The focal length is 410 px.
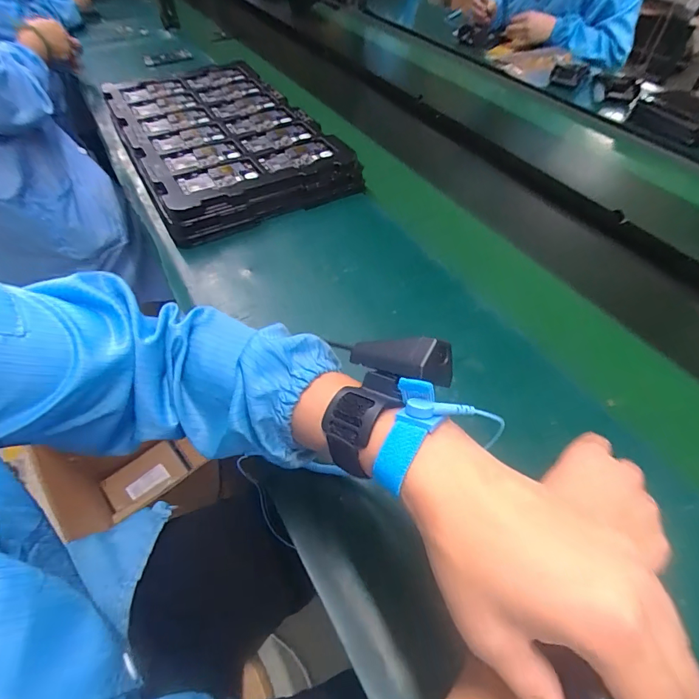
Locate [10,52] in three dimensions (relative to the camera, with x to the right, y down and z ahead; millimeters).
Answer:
(-684, -599, 833)

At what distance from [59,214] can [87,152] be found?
19.1 cm

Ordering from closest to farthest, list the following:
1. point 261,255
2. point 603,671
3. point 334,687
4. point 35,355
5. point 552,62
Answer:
1. point 603,671
2. point 35,355
3. point 334,687
4. point 261,255
5. point 552,62

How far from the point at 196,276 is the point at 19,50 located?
2.317ft

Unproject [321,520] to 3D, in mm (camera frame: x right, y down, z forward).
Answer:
(-27, 166, 402)

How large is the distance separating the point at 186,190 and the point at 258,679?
701mm

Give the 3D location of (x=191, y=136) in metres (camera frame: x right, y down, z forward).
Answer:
(-0.296, -0.398, 0.771)

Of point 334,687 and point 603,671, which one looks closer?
point 603,671

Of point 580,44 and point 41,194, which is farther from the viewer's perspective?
point 580,44

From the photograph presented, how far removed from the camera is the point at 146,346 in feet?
1.018

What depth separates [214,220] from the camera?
2.050 ft

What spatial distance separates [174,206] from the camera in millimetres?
617

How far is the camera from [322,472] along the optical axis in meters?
0.411

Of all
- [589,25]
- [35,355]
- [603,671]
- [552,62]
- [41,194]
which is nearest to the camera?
[603,671]

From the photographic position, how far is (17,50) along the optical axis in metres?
0.838

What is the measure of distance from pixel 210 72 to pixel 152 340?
89.1 centimetres

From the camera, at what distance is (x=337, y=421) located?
25.2 centimetres

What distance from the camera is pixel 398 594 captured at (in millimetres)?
351

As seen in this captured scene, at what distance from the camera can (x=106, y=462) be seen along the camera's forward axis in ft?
3.283

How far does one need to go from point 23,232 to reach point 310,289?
0.868 m

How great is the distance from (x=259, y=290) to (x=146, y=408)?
1.105 ft

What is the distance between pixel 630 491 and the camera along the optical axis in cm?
28.4

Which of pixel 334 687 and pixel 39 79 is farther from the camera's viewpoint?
pixel 39 79
